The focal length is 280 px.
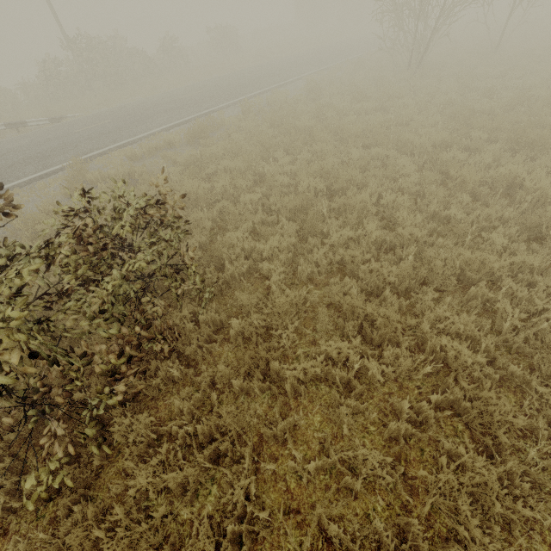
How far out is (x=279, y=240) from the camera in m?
5.29

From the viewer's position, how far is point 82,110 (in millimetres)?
17406

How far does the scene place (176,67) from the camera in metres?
25.7

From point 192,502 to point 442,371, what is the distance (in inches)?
133

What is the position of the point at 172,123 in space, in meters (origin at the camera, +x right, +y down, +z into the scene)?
(-4.67, -6.90, 12.52)

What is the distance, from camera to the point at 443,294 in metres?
4.47

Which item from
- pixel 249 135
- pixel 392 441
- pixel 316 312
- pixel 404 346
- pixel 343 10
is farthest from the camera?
pixel 343 10

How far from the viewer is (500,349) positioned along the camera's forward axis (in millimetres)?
3760

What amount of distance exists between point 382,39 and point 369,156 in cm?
966

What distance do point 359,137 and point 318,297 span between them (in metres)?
6.52

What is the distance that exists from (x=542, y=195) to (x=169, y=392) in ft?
26.1

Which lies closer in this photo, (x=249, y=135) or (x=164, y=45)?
(x=249, y=135)

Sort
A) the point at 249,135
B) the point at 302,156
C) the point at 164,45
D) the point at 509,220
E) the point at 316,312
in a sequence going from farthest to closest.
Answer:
the point at 164,45 → the point at 249,135 → the point at 302,156 → the point at 509,220 → the point at 316,312

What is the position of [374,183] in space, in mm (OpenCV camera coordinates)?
(2394, -2227, 6691)

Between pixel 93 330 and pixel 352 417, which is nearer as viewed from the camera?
pixel 93 330

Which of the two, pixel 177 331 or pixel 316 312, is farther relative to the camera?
pixel 316 312

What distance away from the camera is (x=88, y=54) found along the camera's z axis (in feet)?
60.6

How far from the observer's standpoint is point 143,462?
3.10 m

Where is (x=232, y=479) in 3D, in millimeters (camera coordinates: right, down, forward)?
(-463, 2177, 2934)

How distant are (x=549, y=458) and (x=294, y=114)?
1203cm

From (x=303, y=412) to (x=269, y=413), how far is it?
17.1 inches

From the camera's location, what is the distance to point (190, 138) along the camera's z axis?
10.4m
